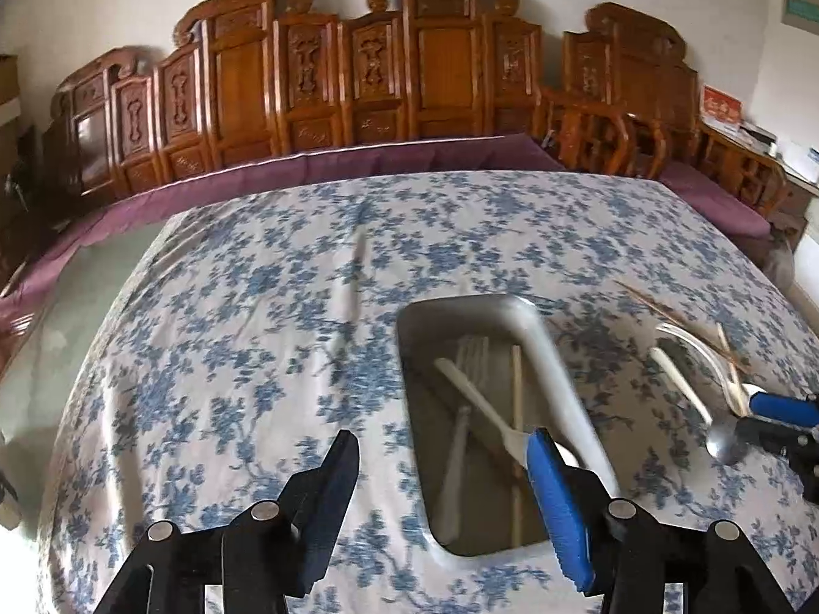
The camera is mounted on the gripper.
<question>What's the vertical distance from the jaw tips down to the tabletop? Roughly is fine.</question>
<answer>Approximately 142 millimeters.</answer>
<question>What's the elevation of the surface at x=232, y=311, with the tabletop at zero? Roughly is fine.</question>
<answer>Approximately 0 millimeters.</answer>
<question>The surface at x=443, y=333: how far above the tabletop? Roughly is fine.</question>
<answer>Approximately 20 millimeters.</answer>
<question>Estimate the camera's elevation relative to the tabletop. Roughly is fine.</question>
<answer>Approximately 262 millimeters.</answer>
